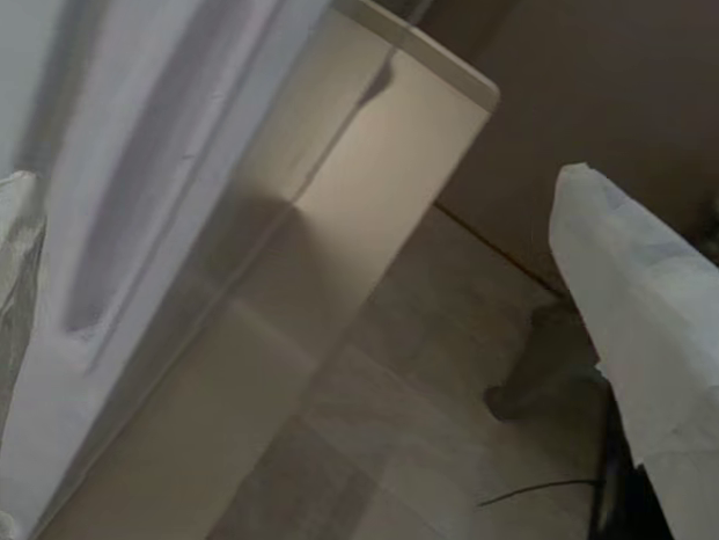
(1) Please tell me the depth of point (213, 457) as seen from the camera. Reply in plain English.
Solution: Point (213, 457) appears at a camera distance of 0.434 m.
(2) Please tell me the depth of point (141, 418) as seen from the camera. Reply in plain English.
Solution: Point (141, 418) appears at a camera distance of 0.424 m.
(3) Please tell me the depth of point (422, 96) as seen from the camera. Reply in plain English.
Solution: Point (422, 96) appears at a camera distance of 0.904 m.
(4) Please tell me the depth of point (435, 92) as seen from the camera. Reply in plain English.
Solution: Point (435, 92) appears at a camera distance of 0.932 m.
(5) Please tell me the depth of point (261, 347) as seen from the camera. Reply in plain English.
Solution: Point (261, 347) appears at a camera distance of 0.509 m.
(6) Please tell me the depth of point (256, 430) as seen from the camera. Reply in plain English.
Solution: Point (256, 430) appears at a camera distance of 0.465 m.
